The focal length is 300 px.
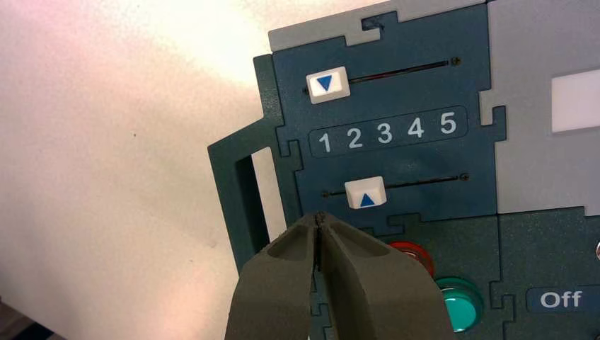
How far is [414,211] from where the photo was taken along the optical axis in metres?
0.157

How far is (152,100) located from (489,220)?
0.265 metres

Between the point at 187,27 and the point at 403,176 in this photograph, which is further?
the point at 187,27

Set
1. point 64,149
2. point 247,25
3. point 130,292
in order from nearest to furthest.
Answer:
point 247,25 < point 64,149 < point 130,292

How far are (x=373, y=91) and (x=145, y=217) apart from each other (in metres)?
0.252

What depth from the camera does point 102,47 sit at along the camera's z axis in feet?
0.853

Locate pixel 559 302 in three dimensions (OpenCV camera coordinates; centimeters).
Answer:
(13.4, 6.9, 15.4)

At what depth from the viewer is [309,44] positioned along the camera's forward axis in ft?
0.484

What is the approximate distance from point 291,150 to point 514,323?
0.152 m

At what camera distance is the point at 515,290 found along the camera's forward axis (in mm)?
156

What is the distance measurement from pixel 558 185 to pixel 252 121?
20.1 centimetres

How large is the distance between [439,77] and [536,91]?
0.043 meters

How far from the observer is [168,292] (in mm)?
309

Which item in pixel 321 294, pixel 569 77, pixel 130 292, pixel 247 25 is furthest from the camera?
pixel 130 292

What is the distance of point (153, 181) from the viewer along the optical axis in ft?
0.923

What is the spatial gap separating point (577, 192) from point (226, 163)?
0.176 m

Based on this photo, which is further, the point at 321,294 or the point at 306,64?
the point at 321,294

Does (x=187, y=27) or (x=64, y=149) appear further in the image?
(x=64, y=149)

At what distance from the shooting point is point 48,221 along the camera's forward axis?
316 millimetres

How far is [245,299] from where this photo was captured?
7.1cm

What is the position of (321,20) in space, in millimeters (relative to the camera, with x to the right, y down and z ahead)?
(11, -71, 144)

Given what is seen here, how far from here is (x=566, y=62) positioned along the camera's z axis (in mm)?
131

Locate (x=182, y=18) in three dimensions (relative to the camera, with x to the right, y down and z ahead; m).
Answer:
(-0.094, -0.122, 0.242)
